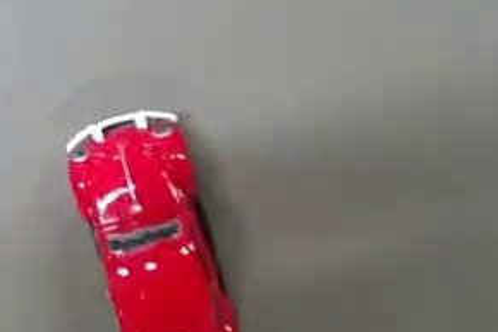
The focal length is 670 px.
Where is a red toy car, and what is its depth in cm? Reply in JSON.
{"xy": [133, 174], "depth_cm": 23.8}
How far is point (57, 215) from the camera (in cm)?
26.6
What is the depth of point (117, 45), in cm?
25.1
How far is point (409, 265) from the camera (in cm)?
26.3
